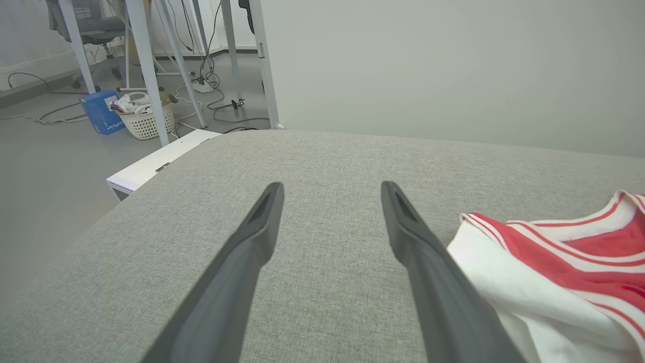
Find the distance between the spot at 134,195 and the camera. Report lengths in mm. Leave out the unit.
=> 312
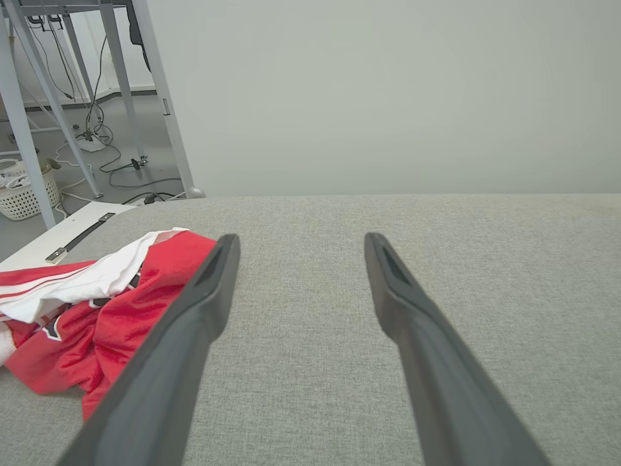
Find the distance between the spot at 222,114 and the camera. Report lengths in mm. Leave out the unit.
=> 635
